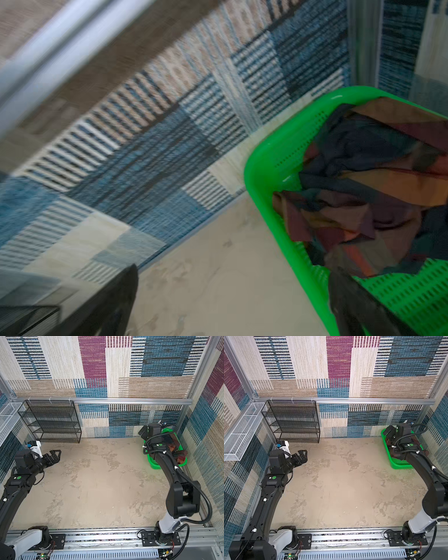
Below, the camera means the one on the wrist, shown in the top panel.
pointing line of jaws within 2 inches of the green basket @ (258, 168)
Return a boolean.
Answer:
false
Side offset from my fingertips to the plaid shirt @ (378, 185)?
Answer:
right: 8.2 inches
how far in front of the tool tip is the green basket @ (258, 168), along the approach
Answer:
10.5 inches
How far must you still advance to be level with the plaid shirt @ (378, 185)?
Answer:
6.7 inches
